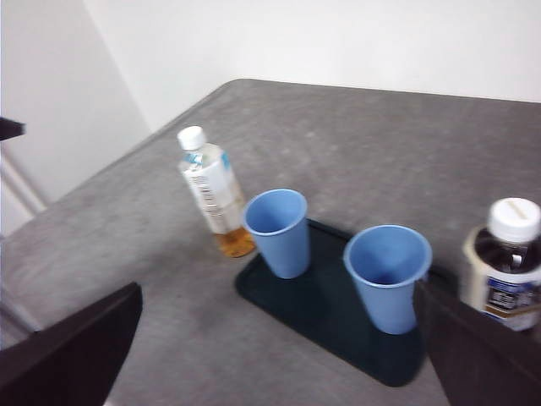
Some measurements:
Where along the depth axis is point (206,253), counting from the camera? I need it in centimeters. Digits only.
61.2

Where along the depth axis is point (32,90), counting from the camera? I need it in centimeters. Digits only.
112.1

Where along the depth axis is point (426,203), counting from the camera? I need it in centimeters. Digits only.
57.1

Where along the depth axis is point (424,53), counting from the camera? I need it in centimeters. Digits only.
73.5

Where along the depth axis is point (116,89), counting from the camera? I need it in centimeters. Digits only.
130.5

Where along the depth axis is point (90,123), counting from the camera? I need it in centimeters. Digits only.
127.5

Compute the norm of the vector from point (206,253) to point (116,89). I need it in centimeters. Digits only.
94.3

